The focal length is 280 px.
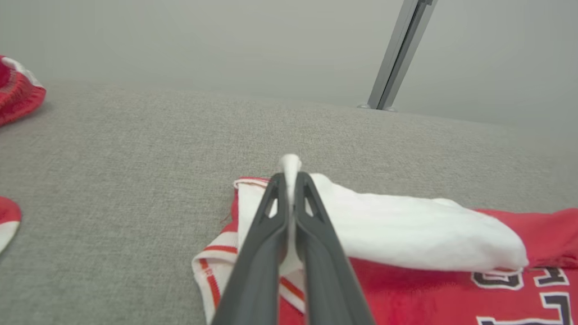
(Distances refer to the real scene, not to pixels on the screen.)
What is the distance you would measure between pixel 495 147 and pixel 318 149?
22.1 centimetres

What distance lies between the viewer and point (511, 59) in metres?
0.588

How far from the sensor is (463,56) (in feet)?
1.919

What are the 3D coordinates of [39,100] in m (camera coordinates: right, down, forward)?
(-0.218, -0.055, 0.239)

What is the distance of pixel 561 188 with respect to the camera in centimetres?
25.2

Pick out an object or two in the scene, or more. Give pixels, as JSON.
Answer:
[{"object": "white cloth", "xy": [291, 166]}]

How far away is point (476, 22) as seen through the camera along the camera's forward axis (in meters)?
0.540

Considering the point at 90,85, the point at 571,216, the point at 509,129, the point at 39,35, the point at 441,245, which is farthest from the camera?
the point at 39,35

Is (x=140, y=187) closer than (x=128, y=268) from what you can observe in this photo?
No

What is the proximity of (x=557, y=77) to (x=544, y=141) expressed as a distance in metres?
0.436

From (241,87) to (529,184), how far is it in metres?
0.531

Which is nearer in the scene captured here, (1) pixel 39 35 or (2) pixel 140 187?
(2) pixel 140 187

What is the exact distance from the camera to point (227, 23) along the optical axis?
21.05 inches

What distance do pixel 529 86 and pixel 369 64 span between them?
0.410 meters

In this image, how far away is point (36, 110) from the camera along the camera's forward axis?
246 millimetres

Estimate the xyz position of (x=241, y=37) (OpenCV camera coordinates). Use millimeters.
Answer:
(-93, -250, 552)

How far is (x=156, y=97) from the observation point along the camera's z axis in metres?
0.295

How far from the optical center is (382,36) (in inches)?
21.90
